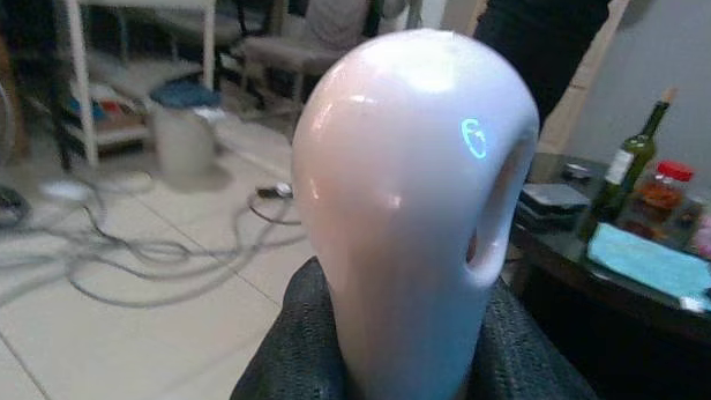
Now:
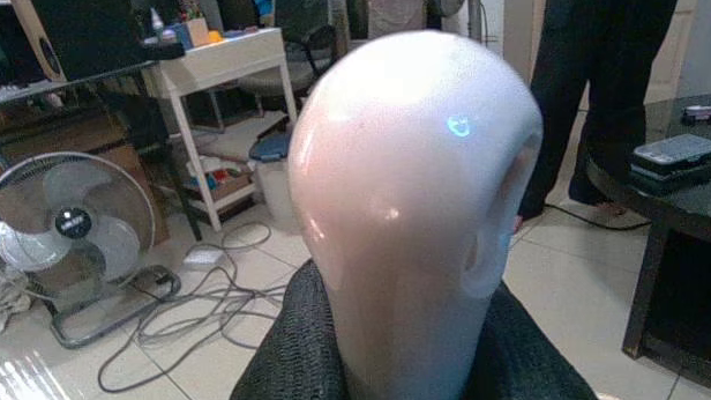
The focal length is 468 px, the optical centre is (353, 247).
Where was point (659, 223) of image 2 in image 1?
[527, 257]
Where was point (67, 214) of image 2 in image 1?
out of view
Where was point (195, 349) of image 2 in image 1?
[31, 290]
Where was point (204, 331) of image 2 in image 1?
[47, 272]
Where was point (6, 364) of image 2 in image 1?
out of view
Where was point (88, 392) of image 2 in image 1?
out of view
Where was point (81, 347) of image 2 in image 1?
out of view
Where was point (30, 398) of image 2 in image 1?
out of view
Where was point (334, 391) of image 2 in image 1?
on the gripper
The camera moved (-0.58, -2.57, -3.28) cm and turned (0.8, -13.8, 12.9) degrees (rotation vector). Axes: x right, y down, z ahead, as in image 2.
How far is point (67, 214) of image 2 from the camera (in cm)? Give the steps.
In image 1: out of view, so can't triangulate
Estimated depth: about 127.1 cm
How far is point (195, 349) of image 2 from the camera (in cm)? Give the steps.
In image 1: (31, 290)
Lens distortion: small
With the camera's turn undone = (31, 290) rotated by (-0.8, 13.8, -12.9) degrees = (190, 342)
Parallax in y = 342 - 349 = -7 px, too small to triangulate
Estimated depth: about 122.5 cm
